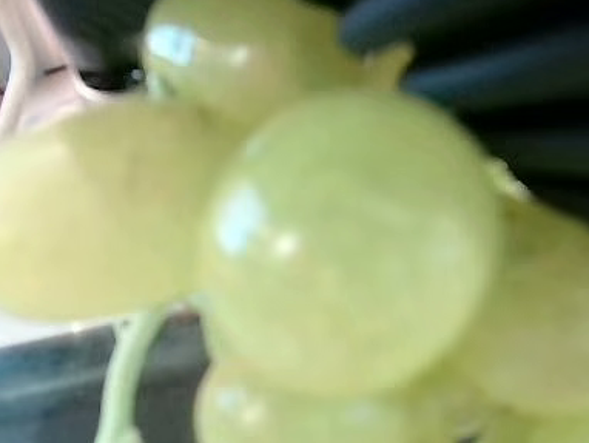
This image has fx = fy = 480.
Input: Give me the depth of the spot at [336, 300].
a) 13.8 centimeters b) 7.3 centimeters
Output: b
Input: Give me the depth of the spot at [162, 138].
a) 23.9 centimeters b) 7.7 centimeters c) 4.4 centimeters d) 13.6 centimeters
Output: b
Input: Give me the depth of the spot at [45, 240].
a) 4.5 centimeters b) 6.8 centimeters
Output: b
